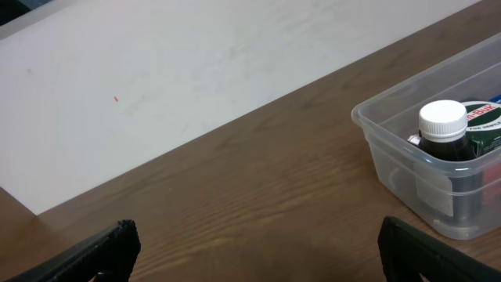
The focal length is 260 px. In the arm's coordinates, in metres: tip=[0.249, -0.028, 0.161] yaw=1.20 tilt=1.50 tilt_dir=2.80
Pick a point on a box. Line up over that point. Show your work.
Box: at (463, 77)
Where the gripper would land: below the image
Error right in the image ≈ 0.224 m
Error up in the image ≈ 0.223 m
Image right, in the arm's axes = (cos(yaw), sin(yaw)) = (cos(1.20), sin(1.20)) = (0.362, 0.932)
Image up, in the arm's axes = (-sin(yaw), cos(yaw)) = (-0.932, 0.362)
Move = error right * image right + error up * image up = 0.224 * (0.362, 0.932) + 0.223 * (-0.932, 0.362) = (-0.127, 0.289) m
Goal = tip + move = (0.249, -0.028) + (-0.127, 0.289) = (0.122, 0.261) m
Distance to move = sqrt((-0.127)^2 + 0.289^2) = 0.316 m
Already lined up (within 0.02 m)? 0.316 >= 0.02, so no
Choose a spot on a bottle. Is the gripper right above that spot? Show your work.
Bottle: at (444, 142)
Where the gripper would land: below the image
Error right in the image ≈ 0.131 m
Error up in the image ≈ 0.105 m
Image right, in the arm's axes = (cos(yaw), sin(yaw)) = (cos(1.20), sin(1.20)) = (0.362, 0.932)
Image up, in the arm's axes = (-sin(yaw), cos(yaw)) = (-0.932, 0.362)
Move = error right * image right + error up * image up = 0.131 * (0.362, 0.932) + 0.105 * (-0.932, 0.362) = (-0.050, 0.160) m
Goal = tip + move = (0.249, -0.028) + (-0.050, 0.160) = (0.199, 0.132) m
Distance to move = sqrt((-0.050)^2 + 0.160^2) = 0.168 m
Lined up (within 0.02 m)? 0.168 >= 0.02, so no
